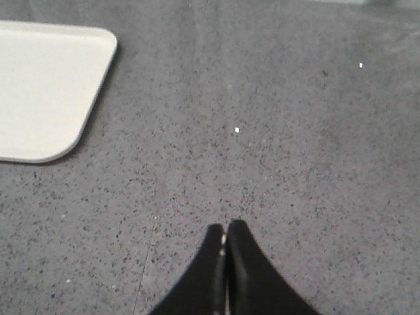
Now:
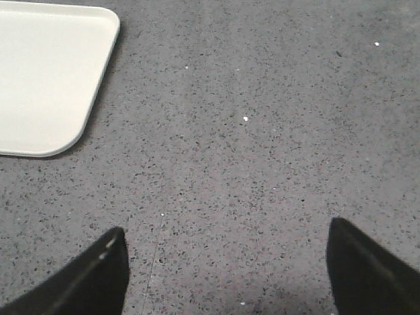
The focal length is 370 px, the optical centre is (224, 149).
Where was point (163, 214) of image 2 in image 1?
[156, 217]
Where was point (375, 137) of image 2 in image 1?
[361, 148]
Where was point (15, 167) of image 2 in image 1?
[11, 172]
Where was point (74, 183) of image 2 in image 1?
[69, 187]
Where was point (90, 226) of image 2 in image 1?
[84, 228]
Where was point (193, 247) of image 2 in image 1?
[185, 248]
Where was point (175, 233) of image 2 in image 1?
[167, 235]
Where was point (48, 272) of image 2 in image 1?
[41, 271]
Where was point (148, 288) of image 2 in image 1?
[141, 287]
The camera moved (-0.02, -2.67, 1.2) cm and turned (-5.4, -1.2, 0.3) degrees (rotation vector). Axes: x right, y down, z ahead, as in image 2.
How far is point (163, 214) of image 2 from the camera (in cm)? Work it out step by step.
Match in image 1: (156, 217)
Lens distortion: small
With the camera's turn undone = (156, 217) rotated by (5.4, 1.2, -0.3) degrees = (165, 182)
Disparity in y = 182 - 214 = -32 px
Pixels from centre = 182 - 149 = 33 px
Depth = (focal length * move down - pixels from centre * move ahead) / disparity = (370 * (-2.67) - 33 * 1.2) / (-32) = (-987.9 - 39.6) / (-32) = -1027.5 / (-32) = 32.1 cm
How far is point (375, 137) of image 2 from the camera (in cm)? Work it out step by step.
Match in image 1: (361, 148)
Lens distortion: small
With the camera's turn undone = (361, 148) rotated by (5.4, 1.2, -0.3) degrees = (370, 112)
Disparity in y = 112 - 137 = -25 px
Pixels from centre = 112 - 149 = -37 px
Depth = (focal length * move down - pixels from centre * move ahead) / disparity = (370 * (-2.67) - (-37) * 1.2) / (-25) = (-987.9 - (-44.4)) / (-25) = -943.5 / (-25) = 37.7 cm
